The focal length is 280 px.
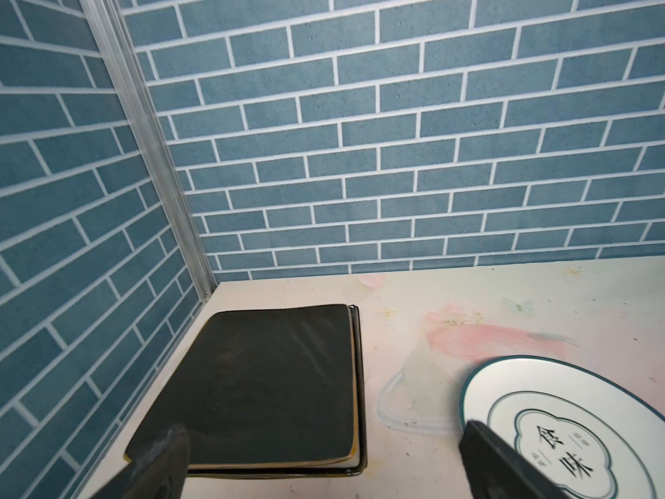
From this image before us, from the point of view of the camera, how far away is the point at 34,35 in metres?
0.343

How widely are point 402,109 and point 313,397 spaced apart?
1.351ft

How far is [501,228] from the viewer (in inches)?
20.94

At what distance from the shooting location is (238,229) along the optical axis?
564 millimetres

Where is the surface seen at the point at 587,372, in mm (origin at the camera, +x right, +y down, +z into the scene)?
(279, 127, 306)

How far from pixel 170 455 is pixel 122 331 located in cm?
42.9

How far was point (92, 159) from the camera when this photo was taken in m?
0.391

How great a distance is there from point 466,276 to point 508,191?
155 mm

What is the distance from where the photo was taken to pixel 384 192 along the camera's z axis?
516 mm

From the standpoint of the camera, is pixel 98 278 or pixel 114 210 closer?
pixel 98 278

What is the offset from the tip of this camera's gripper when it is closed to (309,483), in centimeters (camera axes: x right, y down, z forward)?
(-1.9, 15.2, 16.3)

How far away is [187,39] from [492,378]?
60.4 cm

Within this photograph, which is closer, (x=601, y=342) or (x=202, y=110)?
(x=601, y=342)

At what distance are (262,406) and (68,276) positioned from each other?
29.0 cm

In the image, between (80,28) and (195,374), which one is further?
(80,28)

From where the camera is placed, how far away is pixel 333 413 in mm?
253

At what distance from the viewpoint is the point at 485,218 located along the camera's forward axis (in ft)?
1.724

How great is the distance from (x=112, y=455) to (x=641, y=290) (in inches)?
29.38

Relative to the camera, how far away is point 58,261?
325 mm

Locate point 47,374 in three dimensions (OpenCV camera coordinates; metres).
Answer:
(-0.322, 0.130, 0.293)

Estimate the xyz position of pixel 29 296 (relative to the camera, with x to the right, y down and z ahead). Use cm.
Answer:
(-33.1, 4.7, 29.0)

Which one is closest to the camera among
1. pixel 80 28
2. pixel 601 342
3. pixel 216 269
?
pixel 601 342

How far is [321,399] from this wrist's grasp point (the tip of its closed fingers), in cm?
19.5

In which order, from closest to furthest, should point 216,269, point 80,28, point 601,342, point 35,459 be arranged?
point 35,459 → point 601,342 → point 80,28 → point 216,269

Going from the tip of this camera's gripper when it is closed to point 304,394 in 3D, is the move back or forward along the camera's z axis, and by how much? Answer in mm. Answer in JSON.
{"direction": "forward", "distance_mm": 186}

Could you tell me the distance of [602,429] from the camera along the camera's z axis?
0.883 feet

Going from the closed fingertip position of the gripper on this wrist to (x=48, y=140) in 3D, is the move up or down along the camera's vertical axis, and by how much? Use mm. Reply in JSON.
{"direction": "up", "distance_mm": 182}
